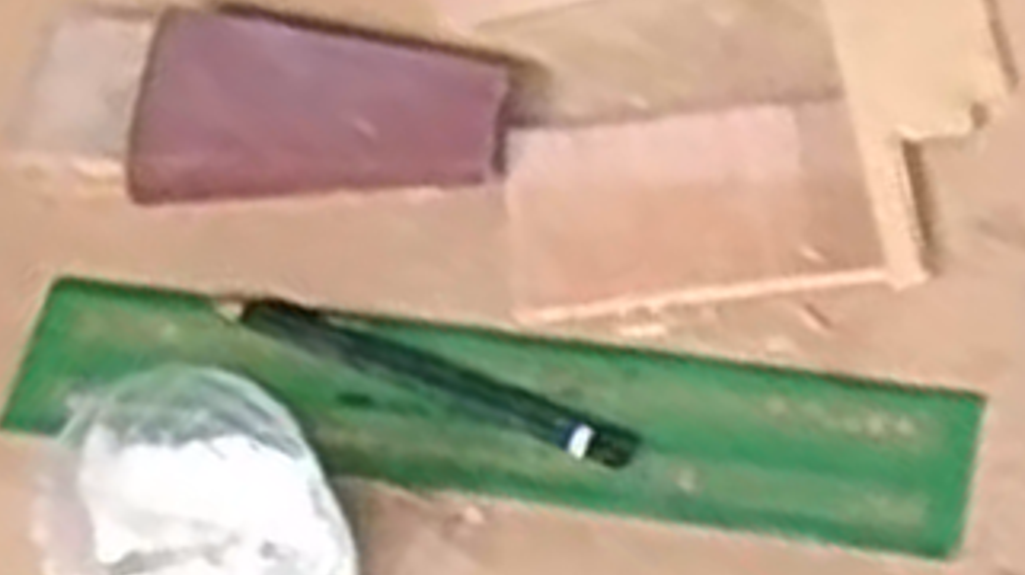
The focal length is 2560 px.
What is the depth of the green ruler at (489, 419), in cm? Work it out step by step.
Edge pixels: (21, 352), (974, 480)
Real size ≈ 24.9 cm
Size in the image = √((974 - 21)² + (480 - 352)²) = 962 px
Distance from the camera = focal length · real size / size in the image = 2560 · 24.9 / 962 = 66.3 cm
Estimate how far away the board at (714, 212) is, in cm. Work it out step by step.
Edge pixels: (506, 231), (914, 188)
Real size ≈ 11.0 cm
Size in the image = √((914 - 506)² + (231 - 188)²) = 410 px
Distance from the camera = focal length · real size / size in the image = 2560 · 11.0 / 410 = 68.7 cm
